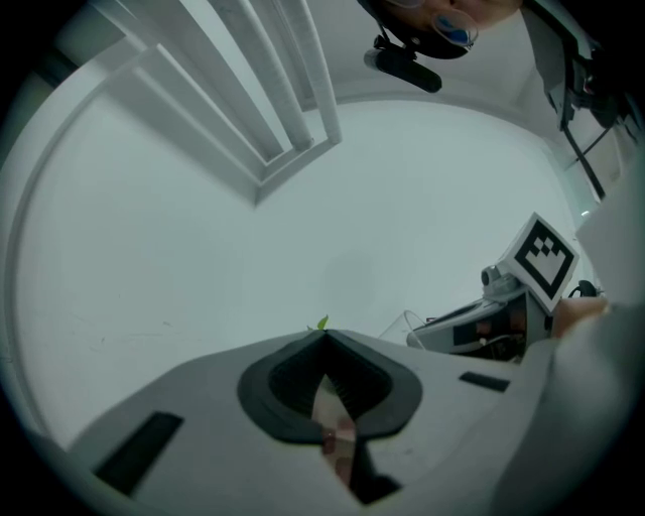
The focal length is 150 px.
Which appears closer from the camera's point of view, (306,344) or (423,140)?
(306,344)

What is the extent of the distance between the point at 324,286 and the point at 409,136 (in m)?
0.997

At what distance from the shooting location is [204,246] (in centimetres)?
54.4

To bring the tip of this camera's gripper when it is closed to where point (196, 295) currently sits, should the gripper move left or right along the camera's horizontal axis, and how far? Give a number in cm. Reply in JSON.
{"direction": "left", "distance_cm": 52.9}

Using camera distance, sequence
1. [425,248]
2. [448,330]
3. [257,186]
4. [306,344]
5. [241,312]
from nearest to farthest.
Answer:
[306,344] → [448,330] → [425,248] → [241,312] → [257,186]

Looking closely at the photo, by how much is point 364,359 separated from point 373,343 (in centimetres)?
2.1

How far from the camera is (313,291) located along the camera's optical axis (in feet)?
2.189

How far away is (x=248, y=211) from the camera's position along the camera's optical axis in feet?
2.665

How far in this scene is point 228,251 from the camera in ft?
2.219

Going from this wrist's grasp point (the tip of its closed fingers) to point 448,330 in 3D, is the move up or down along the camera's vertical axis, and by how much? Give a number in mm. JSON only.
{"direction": "down", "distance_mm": 21}

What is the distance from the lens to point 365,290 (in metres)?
0.614

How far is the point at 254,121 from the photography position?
2.170 ft

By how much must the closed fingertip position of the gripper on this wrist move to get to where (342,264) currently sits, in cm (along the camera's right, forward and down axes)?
(6.8, 55.0, -1.6)

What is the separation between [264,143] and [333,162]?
49.3 cm

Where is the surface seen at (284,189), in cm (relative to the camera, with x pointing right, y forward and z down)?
(-23.4, 83.0, -38.6)

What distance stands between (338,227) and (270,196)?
473 millimetres

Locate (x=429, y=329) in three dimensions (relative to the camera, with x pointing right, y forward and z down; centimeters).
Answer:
(11.1, 13.3, 7.8)

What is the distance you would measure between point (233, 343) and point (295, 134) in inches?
47.91

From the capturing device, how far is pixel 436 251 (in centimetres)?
56.5

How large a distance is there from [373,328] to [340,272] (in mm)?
272

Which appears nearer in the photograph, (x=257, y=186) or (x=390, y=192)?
(x=390, y=192)

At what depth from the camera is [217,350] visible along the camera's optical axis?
1.808 ft

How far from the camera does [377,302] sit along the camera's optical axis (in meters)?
0.591

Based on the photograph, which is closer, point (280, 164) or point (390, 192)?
point (390, 192)

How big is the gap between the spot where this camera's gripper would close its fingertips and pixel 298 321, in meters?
0.613

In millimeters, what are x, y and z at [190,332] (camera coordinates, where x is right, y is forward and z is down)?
(-532, 450, 303)

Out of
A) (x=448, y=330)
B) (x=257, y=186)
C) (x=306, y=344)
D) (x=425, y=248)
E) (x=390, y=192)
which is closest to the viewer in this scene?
(x=306, y=344)
